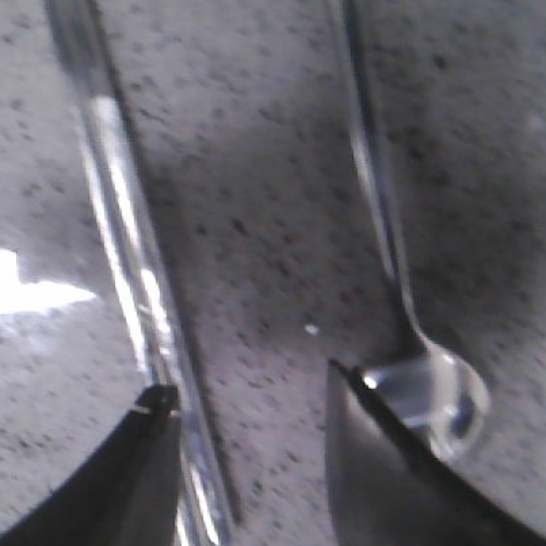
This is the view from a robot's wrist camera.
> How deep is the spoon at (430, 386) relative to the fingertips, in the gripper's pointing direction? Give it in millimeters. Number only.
45
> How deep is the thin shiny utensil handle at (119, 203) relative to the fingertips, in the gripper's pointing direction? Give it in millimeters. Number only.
51
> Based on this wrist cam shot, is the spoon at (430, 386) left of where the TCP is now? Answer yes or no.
No
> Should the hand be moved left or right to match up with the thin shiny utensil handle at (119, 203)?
left
